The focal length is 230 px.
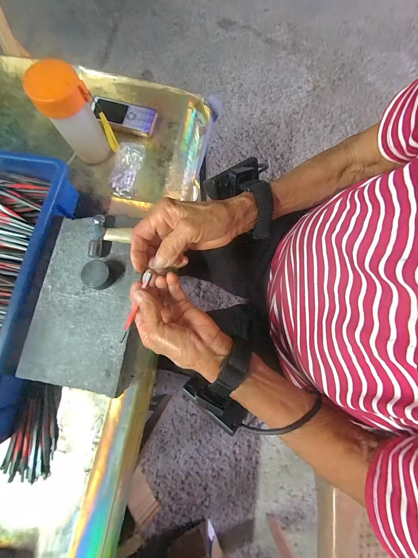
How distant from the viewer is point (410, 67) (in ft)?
3.915

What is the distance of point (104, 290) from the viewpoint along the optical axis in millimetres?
323

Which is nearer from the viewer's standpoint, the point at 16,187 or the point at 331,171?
the point at 331,171

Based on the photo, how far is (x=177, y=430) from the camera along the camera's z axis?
2.636 feet

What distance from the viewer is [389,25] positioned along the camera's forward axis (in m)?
1.250

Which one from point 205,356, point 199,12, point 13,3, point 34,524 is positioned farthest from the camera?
point 199,12

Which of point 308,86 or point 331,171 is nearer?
point 331,171

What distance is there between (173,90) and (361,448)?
24.64 inches

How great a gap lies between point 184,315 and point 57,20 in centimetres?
163.3

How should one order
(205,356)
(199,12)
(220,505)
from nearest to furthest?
(205,356) → (220,505) → (199,12)

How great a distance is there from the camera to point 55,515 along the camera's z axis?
12.25 inches

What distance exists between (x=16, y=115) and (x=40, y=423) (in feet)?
1.794

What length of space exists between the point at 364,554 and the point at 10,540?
566 mm

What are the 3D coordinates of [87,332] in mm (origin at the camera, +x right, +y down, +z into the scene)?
(-163, 72, 311)

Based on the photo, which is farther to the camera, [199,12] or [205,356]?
[199,12]

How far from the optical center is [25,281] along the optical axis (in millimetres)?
332

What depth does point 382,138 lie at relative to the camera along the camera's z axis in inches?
9.31

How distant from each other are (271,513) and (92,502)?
73.1 centimetres

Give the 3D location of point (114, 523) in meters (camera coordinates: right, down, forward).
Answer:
(-0.136, 0.352, 0.333)

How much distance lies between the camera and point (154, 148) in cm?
43.8

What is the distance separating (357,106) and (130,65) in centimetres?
112.4

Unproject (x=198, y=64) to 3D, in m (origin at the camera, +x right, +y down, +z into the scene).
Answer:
(-0.052, -1.083, 1.170)

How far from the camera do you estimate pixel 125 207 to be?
0.414m
